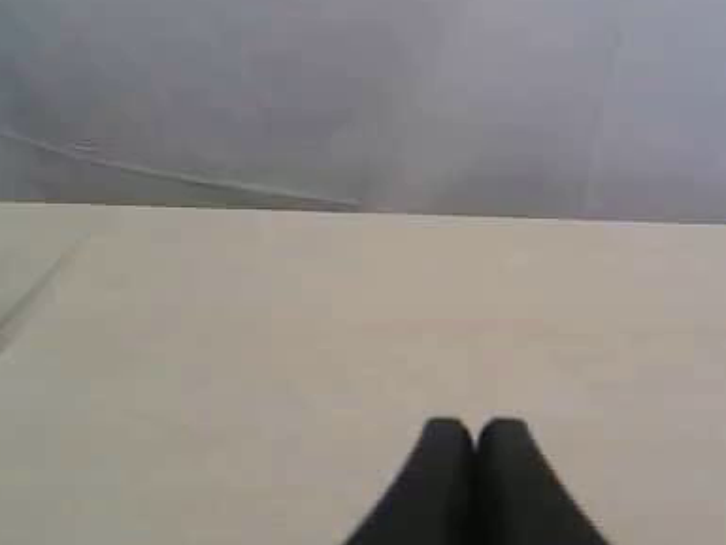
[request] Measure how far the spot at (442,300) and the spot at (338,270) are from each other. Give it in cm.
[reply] 7.5 cm
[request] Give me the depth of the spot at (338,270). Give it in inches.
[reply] 23.8 in
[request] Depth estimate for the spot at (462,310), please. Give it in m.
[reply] 0.557 m
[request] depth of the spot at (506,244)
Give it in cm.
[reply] 63.4 cm
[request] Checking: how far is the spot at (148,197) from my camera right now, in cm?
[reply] 99.8 cm
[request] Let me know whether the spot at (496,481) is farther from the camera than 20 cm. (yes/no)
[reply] no
